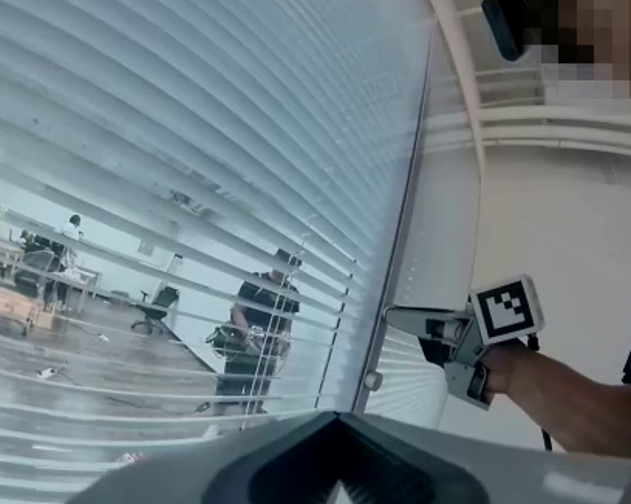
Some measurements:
| closest to lens, the thin wand located at (x=334, y=348) or the point at (x=498, y=177) | the thin wand located at (x=334, y=348) |
| the point at (x=439, y=143) camera range | 63.7 cm |
| line length the point at (x=504, y=350) to the thin wand located at (x=334, y=348) | 22.1 cm |
| camera range to the point at (x=371, y=156) | 36.8 cm |
| the point at (x=504, y=350) depth from viewpoint | 19.6 cm |
| camera depth of the point at (x=331, y=223) | 30.5 cm |
